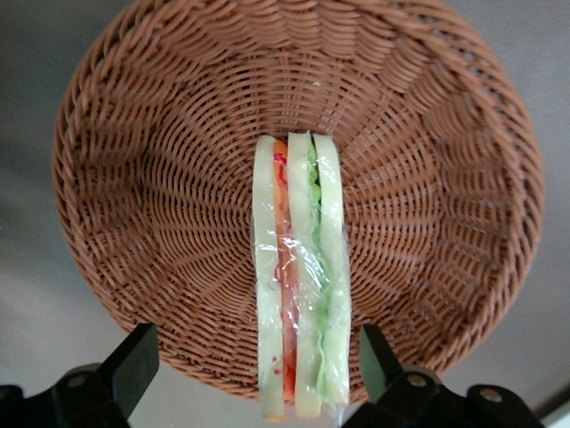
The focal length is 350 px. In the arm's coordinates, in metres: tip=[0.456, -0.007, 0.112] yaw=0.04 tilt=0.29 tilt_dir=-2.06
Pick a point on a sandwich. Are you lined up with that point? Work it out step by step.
Sandwich: pixel (298, 285)
Where the gripper would land: (267, 309)
Gap right in the image: about 0.014 m
Gap up in the image: about 0.010 m
Image right, in the arm's axes = (cos(yaw), sin(yaw)) = (cos(0.04), sin(0.04)) = (0.999, 0.040)
Image up, in the arm's axes = (-sin(yaw), cos(yaw)) = (-0.040, 0.999)
Move = gap right * image right + gap up * image up = 0.014 * (0.999, 0.040) + 0.010 * (-0.040, 0.999) = (0.014, 0.011) m
Goal = tip + move = (0.456, -0.007) + (0.014, 0.011) = (0.470, 0.004) m
Distance to move = sqrt(0.014^2 + 0.011^2) = 0.018 m
Lined up (within 0.02 m)? 0.018 < 0.02, so yes
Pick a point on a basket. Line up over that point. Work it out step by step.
Basket: pixel (160, 178)
Where the gripper would land: (267, 309)
Gap right in the image: about -0.095 m
Gap up in the image: about 0.040 m
Image right, in the arm's axes = (cos(yaw), sin(yaw)) = (cos(0.04), sin(0.04)) = (0.999, 0.040)
Image up, in the arm's axes = (-sin(yaw), cos(yaw)) = (-0.040, 0.999)
Move = gap right * image right + gap up * image up = -0.095 * (0.999, 0.040) + 0.040 * (-0.040, 0.999) = (-0.097, 0.036) m
Goal = tip + move = (0.456, -0.007) + (-0.097, 0.036) = (0.359, 0.029) m
Distance to move = sqrt((-0.097)^2 + 0.036^2) = 0.103 m
Lined up before moving (within 0.02 m)? 0.103 >= 0.02, so no
